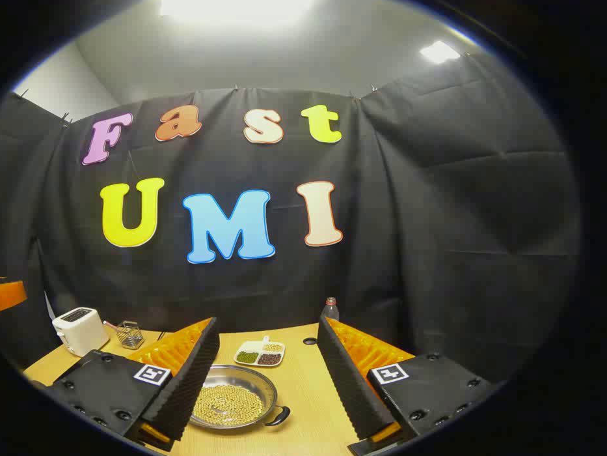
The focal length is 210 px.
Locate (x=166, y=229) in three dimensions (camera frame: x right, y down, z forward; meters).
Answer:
(-0.525, 0.004, 0.677)

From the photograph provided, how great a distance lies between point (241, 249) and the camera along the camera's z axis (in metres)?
0.76

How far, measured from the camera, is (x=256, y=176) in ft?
2.62

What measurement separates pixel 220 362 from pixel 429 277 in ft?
2.72

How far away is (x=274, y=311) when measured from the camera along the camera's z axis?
0.78 m

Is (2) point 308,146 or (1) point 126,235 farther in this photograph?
(2) point 308,146

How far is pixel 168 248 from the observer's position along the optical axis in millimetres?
676

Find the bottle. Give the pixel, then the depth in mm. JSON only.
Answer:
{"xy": [330, 309], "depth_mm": 602}

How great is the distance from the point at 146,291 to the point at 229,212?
0.52 metres

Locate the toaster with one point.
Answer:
[80,329]

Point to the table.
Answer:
(306, 391)

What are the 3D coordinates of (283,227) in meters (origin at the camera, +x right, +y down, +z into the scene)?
(-0.076, -0.001, 0.817)

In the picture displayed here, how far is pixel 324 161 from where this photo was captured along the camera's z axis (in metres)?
0.89

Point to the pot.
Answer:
(231,404)

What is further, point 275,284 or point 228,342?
point 275,284

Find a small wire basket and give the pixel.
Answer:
(129, 333)

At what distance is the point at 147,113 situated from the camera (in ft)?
2.15

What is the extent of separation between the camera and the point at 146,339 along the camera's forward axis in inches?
20.61

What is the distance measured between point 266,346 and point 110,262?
74.2 centimetres

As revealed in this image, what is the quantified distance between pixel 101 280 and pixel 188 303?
441 millimetres

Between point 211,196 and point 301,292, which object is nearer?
point 211,196

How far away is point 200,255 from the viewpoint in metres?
0.71
